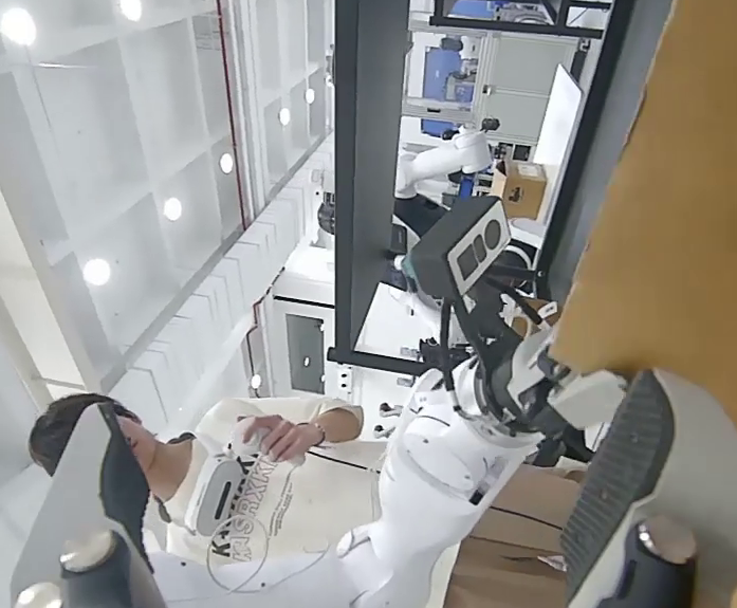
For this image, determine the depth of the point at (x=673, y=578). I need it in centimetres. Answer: Approximately 6.1 centimetres.
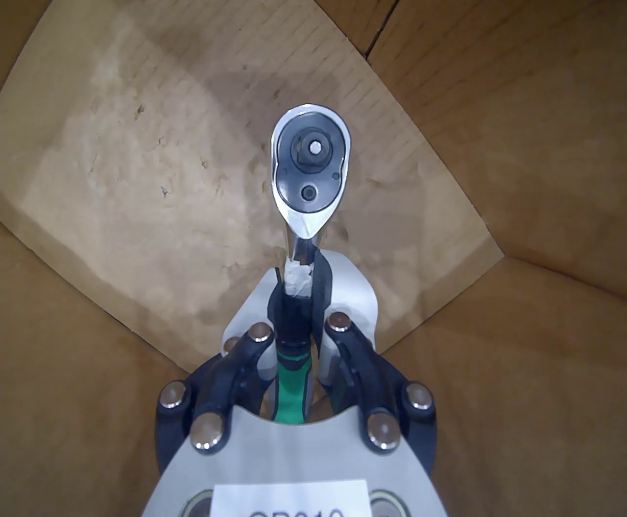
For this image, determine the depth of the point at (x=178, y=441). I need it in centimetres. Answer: Approximately 6.5 centimetres.
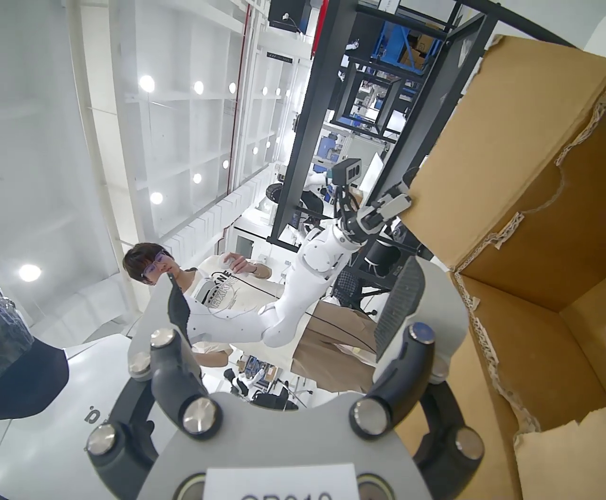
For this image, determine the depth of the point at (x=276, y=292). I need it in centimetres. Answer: Approximately 98.1 centimetres.
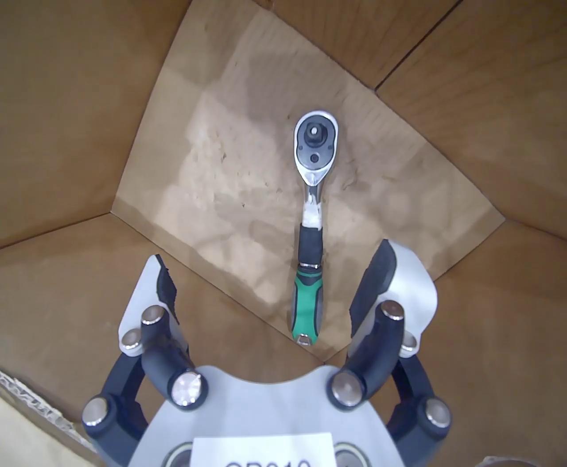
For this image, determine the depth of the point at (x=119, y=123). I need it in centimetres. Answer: Approximately 16.4 centimetres.
